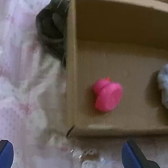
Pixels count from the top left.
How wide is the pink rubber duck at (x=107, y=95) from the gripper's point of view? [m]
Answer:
0.042 m
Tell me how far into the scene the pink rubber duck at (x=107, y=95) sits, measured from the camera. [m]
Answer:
0.257 m
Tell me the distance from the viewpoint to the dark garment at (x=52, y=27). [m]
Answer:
0.336 m
